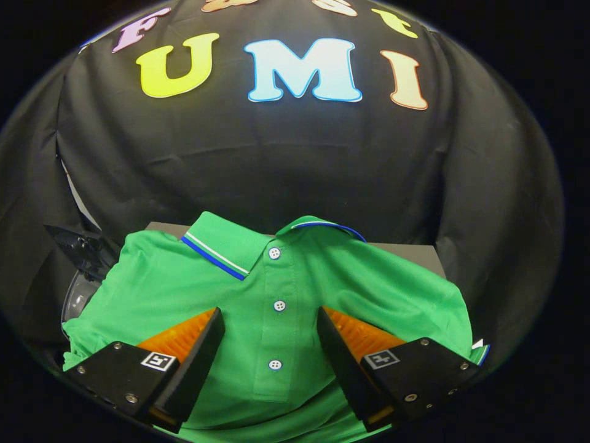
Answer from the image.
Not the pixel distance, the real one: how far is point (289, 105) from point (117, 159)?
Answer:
About 701 millimetres
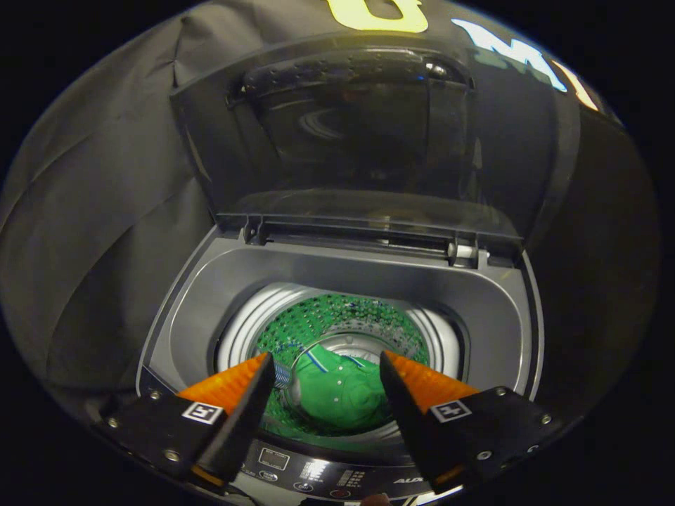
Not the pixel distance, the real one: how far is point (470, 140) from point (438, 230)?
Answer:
About 103 millimetres
